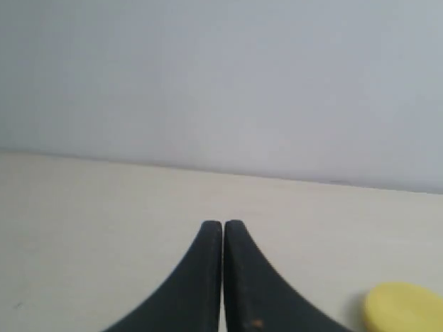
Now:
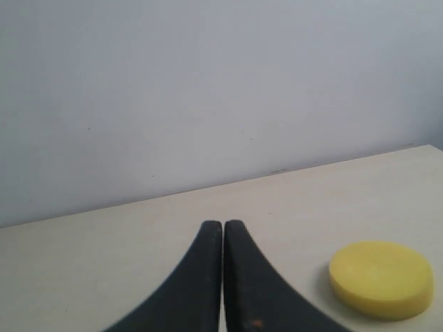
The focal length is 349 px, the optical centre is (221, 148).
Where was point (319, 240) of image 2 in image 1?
[361, 268]
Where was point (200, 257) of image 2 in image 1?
on the gripper
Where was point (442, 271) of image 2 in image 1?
out of view
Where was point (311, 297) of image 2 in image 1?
[339, 320]
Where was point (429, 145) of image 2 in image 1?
out of view
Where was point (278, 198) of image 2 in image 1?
[330, 212]
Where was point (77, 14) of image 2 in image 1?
out of view
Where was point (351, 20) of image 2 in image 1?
out of view
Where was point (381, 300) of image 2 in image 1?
out of view
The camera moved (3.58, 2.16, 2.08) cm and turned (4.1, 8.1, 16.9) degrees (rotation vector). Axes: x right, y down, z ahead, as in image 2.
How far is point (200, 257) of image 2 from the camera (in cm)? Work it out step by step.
Same point in image 1: it moves with the camera, so can't triangulate
Depth by eye ≈ 9.0 cm
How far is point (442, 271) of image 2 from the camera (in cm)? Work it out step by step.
Same point in image 1: out of view, so can't triangulate
Depth by eye ≈ 40.1 cm
